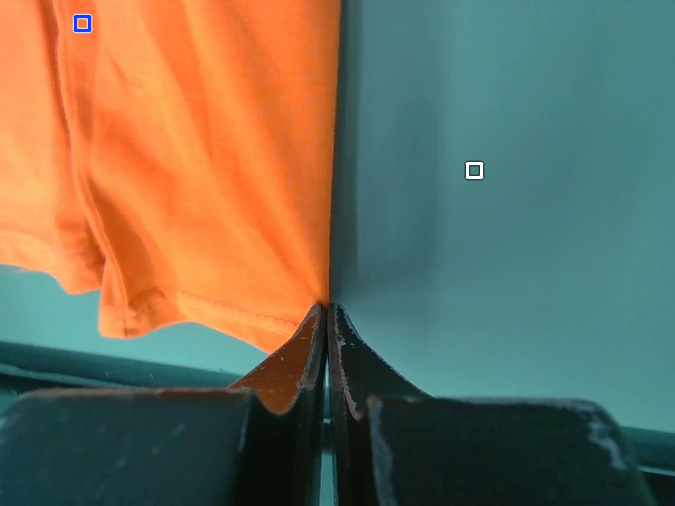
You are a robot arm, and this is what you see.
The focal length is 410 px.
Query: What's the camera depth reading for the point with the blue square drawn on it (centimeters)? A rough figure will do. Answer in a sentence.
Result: Along the camera's viewing axis, the point with the blue square drawn on it is 13 cm out.
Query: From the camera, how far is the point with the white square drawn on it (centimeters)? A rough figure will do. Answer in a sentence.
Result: The estimated depth of the point with the white square drawn on it from the camera is 12 cm.
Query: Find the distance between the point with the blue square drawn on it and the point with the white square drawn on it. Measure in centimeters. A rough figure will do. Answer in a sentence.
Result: A string stretched from the point with the blue square drawn on it to the point with the white square drawn on it would measure 13 cm.
